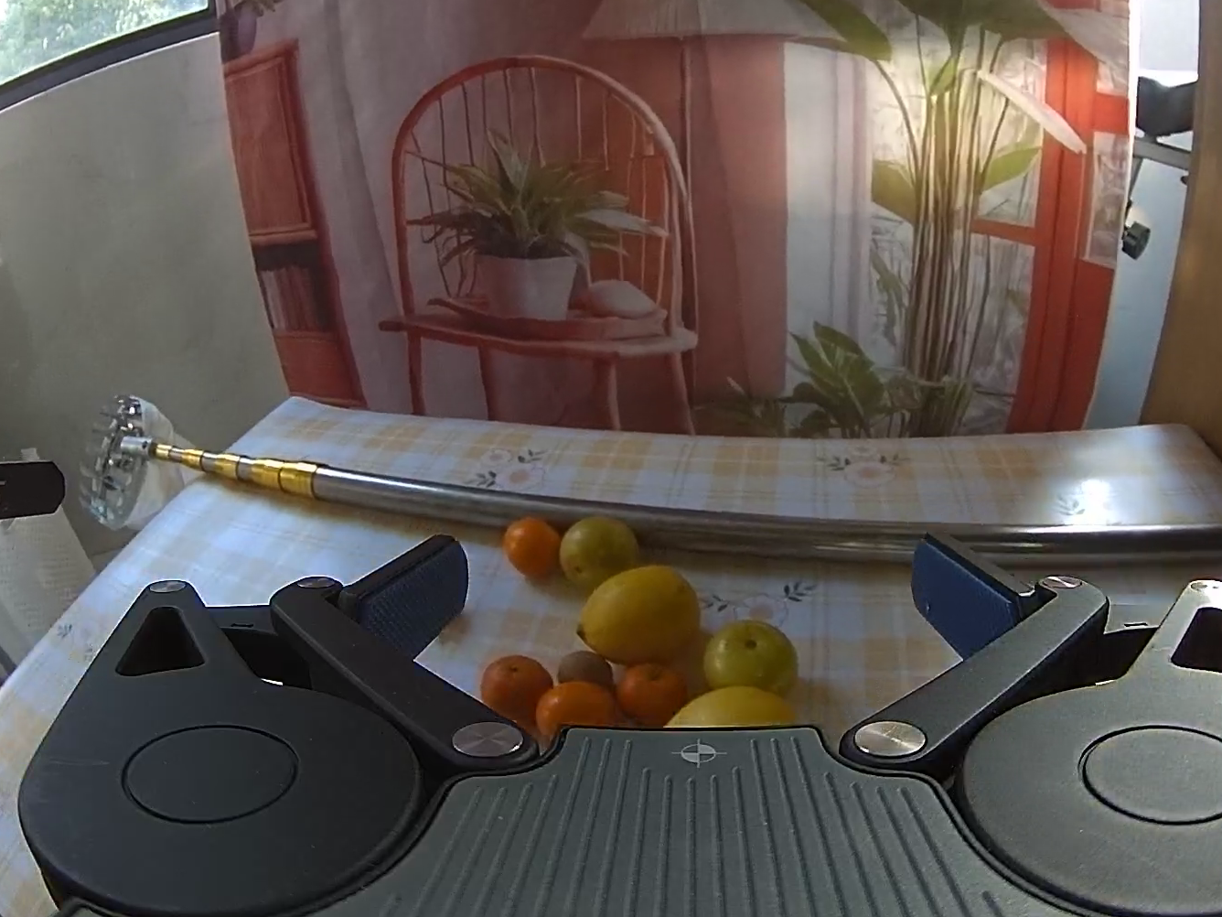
[INFO] the brown kiwi-like fruit at (587, 669) distance from viewpoint: 32.7cm
[INFO] depth of the green fruit at (599, 550): 38.8cm
[INFO] measured depth of the metal pole: 41.2cm
[INFO] nearest pick (the yellow checked tablecloth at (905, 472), the large lemon): The large lemon
[INFO] distance the large lemon at (640, 614) to the green fruit at (599, 550): 6.7cm
[INFO] width of the large lemon: 6.4cm
